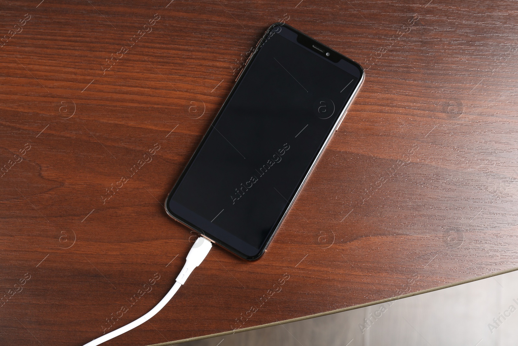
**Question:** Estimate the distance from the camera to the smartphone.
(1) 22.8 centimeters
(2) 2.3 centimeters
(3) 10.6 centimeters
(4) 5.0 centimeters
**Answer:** (1) 22.8 centimeters

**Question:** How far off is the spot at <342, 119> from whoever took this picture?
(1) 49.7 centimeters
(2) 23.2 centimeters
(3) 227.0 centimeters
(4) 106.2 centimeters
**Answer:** (2) 23.2 centimeters

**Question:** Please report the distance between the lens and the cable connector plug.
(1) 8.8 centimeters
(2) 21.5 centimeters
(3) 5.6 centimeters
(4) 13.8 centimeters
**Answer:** (2) 21.5 centimeters

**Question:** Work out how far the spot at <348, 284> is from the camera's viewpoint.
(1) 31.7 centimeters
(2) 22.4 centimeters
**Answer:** (2) 22.4 centimeters

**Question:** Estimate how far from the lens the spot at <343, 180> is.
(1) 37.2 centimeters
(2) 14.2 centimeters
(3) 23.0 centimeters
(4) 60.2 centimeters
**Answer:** (3) 23.0 centimeters

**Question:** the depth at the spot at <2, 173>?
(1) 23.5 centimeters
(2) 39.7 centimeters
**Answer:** (1) 23.5 centimeters

